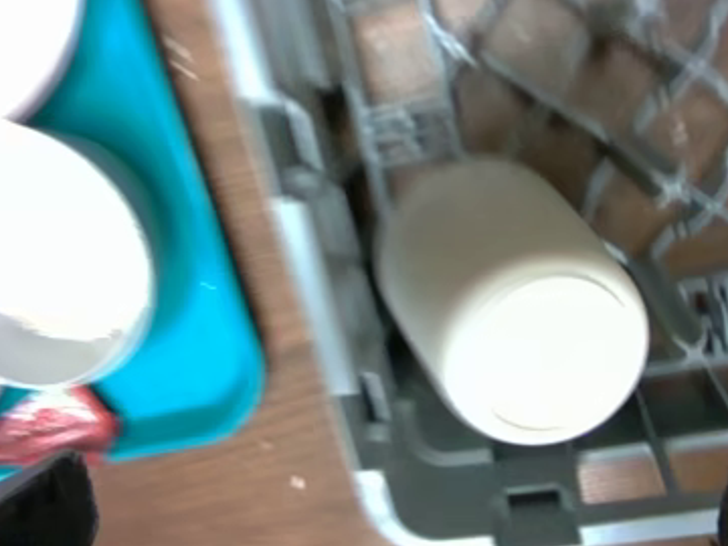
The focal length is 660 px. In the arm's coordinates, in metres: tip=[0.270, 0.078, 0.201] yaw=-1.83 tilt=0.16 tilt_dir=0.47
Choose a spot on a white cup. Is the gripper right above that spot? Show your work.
White cup: at (512, 300)
Where the gripper would land: (439, 285)
Gap right in the picture ~ 0.018 m
Gap up in the picture ~ 0.002 m
Picture right, in the arm's axes = (cos(yaw), sin(yaw)) = (cos(-1.83), sin(-1.83)) = (-0.256, -0.967)
Picture up, in the arm's axes = (-sin(yaw), cos(yaw)) = (0.967, -0.256)
Move = gap right * picture right + gap up * picture up = 0.018 * (-0.256, -0.967) + 0.002 * (0.967, -0.256) = (-0.003, -0.018) m
Target = tip + move = (0.270, 0.078) + (-0.003, -0.018) = (0.267, 0.060) m
Length of the move = sqrt((-0.003)**2 + (-0.018)**2) = 0.018 m
Lined up (within 0.02 m)? 0.018 < 0.02, so yes
